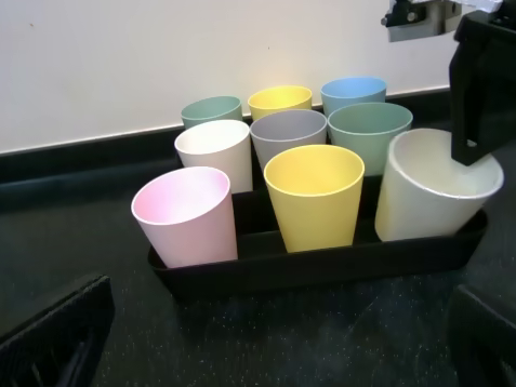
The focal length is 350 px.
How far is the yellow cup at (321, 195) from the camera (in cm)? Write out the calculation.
True span: about 7.0 cm
Opposite edges: (271, 202), (360, 191)
Span in pixels = sqrt((360 - 271)^2 + (202 - 191)^2) = 90 px
Distance from the camera = focal length * true span / span in pixels = 350 * 7.0 / 90 = 27.2 cm
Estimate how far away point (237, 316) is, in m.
0.289
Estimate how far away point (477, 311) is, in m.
0.079
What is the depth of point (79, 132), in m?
0.559
